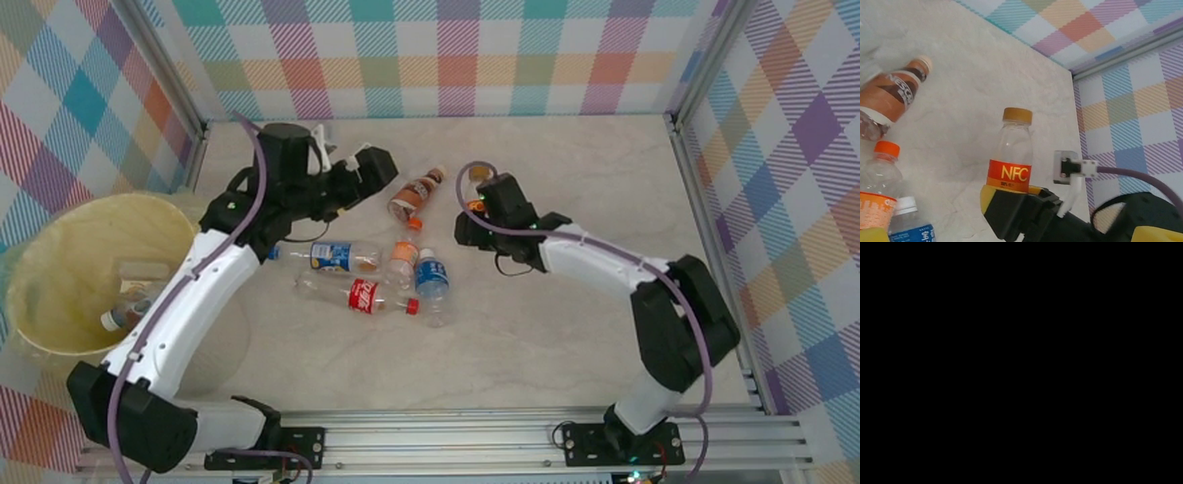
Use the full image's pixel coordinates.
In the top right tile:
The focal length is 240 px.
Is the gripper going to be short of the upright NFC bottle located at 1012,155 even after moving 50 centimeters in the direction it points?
No.
